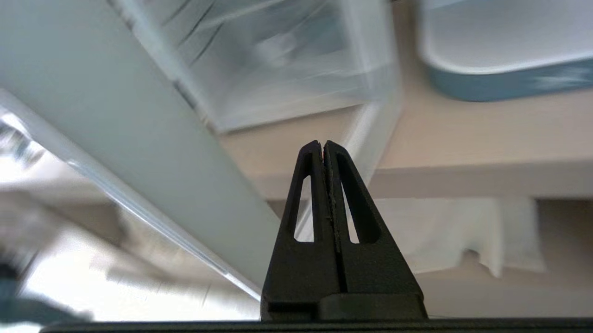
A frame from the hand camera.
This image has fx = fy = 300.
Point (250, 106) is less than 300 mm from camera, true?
No
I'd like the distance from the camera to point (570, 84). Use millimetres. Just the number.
410
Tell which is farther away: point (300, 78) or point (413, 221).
point (413, 221)
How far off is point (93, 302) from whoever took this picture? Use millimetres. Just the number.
1754
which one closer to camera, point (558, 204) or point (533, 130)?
point (533, 130)
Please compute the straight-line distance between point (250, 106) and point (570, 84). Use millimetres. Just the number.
505
